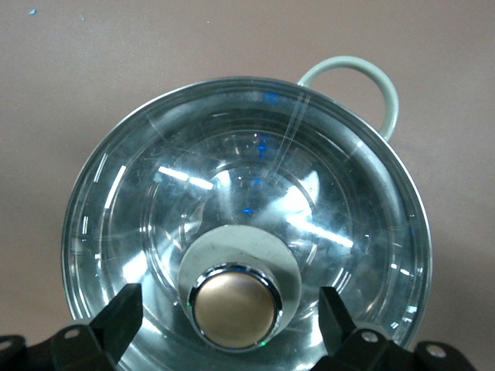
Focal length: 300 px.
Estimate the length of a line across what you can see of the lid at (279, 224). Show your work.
True span ≈ 22.9 cm
Edges: (65, 224), (426, 224)
Span in pixels = 426 − 65 = 361 px
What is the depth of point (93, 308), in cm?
20.5
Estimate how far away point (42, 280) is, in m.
0.349
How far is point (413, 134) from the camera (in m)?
0.311
